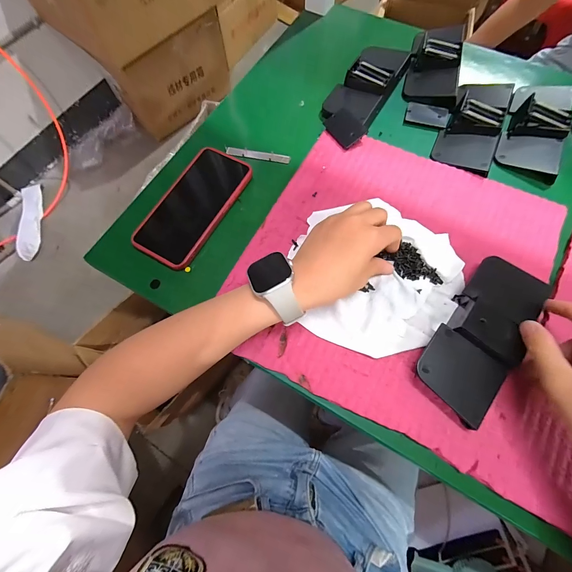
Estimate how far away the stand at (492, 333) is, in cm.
28.0
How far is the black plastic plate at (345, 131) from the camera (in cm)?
38.5
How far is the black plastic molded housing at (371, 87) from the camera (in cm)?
41.6
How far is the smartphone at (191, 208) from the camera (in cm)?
35.4
